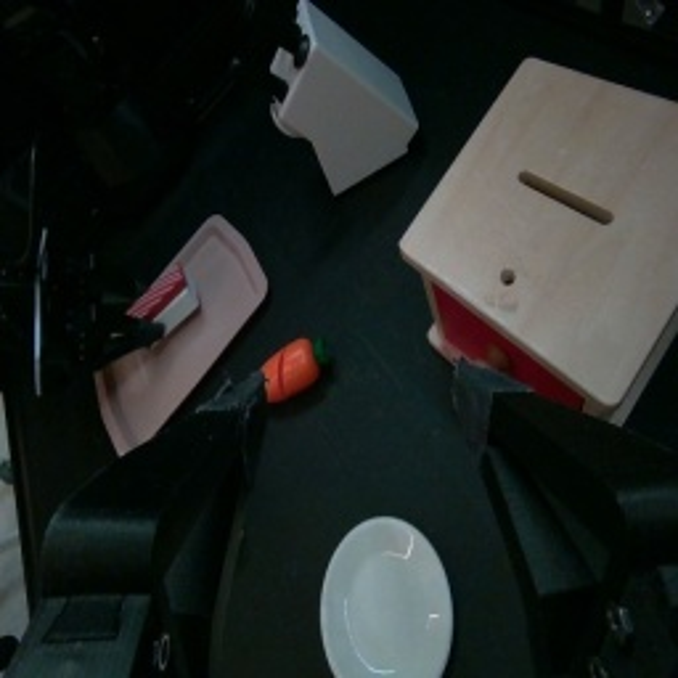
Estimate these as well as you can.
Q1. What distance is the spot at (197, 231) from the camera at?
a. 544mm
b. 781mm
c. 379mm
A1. a

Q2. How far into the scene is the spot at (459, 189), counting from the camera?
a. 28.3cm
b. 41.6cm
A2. a

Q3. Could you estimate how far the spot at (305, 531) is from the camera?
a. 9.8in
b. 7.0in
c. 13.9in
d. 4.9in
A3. c

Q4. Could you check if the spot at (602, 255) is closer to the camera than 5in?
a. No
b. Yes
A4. a

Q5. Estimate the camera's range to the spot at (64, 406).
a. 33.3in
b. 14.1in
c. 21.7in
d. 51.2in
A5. c

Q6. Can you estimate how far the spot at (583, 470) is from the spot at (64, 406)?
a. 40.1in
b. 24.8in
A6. b

